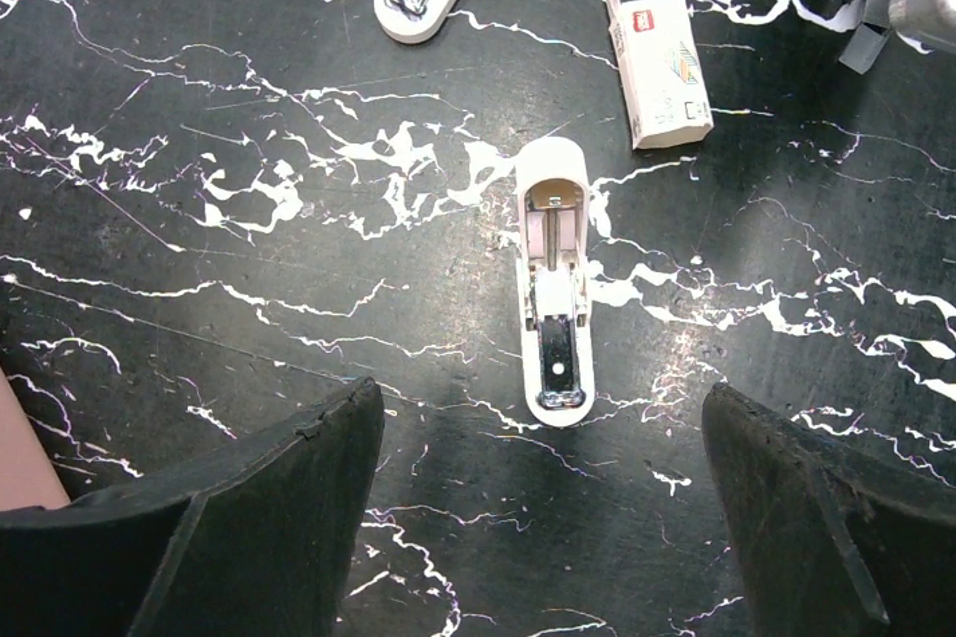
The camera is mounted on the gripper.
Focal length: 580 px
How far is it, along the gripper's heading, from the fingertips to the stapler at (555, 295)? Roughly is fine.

About 7 cm.

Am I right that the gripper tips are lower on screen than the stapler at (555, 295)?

Yes.

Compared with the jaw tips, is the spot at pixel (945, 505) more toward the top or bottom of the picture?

Bottom.

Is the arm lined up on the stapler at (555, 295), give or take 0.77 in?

No.

